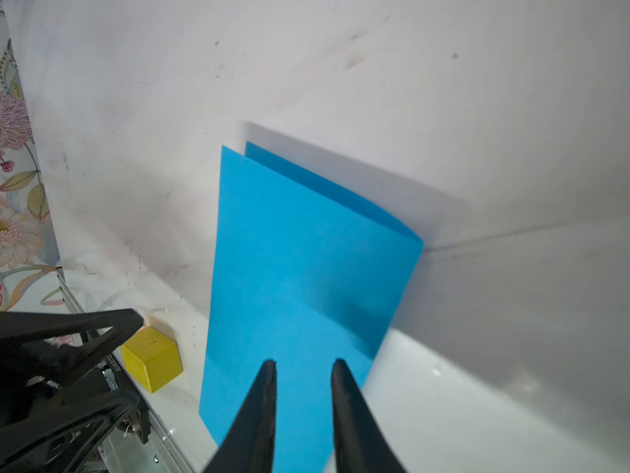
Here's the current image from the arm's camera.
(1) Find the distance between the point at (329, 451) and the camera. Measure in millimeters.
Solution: Around 141 millimeters.
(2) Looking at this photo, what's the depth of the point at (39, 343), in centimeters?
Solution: Roughly 16 centimeters.
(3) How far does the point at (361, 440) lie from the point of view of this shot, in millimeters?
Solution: I'd say 63 millimeters.
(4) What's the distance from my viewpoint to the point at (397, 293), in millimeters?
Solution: 96 millimeters or so.
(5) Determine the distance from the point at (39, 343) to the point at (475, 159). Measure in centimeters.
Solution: Looks like 25 centimeters.
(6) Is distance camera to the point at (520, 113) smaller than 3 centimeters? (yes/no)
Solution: no
